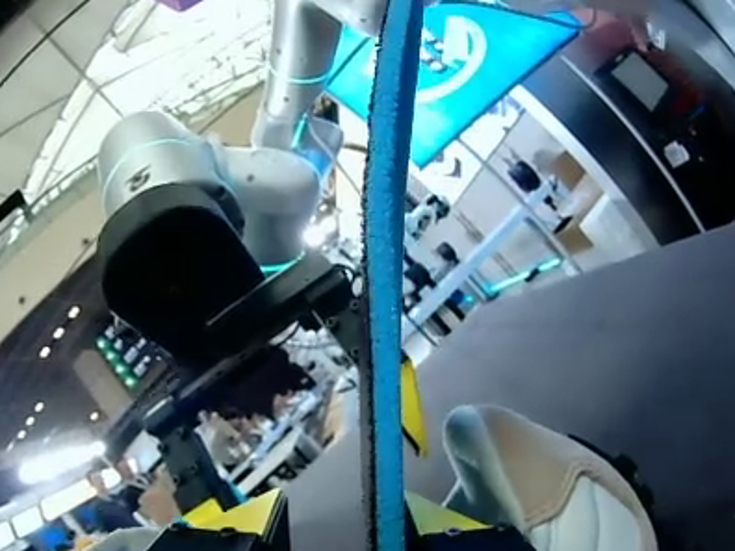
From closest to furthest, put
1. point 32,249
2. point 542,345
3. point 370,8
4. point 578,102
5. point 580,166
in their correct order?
point 370,8 → point 542,345 → point 578,102 → point 580,166 → point 32,249

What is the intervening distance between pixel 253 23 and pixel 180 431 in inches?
244.00

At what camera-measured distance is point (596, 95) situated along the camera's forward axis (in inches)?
55.49

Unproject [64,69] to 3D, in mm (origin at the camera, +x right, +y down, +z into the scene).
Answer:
(-4181, -3261, 3818)

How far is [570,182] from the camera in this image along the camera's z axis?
244.9 centimetres

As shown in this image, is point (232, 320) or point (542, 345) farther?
point (542, 345)

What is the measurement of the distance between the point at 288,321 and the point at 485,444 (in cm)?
12.1

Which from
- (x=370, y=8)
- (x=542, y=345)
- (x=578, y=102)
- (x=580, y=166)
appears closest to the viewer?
(x=370, y=8)

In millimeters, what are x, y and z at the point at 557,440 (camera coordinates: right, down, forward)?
(55, 44, 95)

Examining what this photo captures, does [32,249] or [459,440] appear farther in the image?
[32,249]

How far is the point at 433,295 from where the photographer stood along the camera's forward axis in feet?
8.081

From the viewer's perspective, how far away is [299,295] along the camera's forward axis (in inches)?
7.43

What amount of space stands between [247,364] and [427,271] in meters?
3.095

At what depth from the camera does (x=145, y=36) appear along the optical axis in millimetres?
4238

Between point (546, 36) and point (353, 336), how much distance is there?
166.0cm

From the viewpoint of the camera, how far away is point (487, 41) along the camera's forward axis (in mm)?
1294

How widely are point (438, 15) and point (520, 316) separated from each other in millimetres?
1327

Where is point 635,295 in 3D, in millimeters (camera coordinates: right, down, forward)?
(267, 8, 325)

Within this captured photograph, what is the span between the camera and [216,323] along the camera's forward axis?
0.187 meters

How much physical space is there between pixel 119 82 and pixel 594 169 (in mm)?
6180

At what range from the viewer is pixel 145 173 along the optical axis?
23.6 cm

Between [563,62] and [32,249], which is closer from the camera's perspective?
[563,62]

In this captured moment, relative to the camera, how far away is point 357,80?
1348mm
